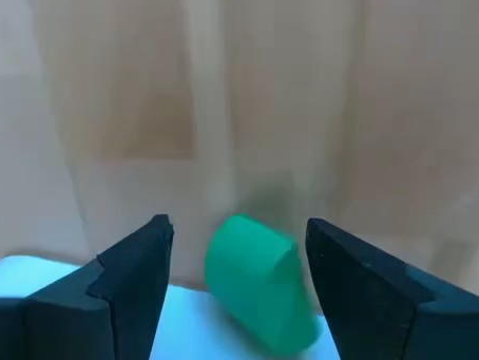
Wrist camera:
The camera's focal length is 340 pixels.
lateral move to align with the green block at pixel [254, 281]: right 0.4 centimeters
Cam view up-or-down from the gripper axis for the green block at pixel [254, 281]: down
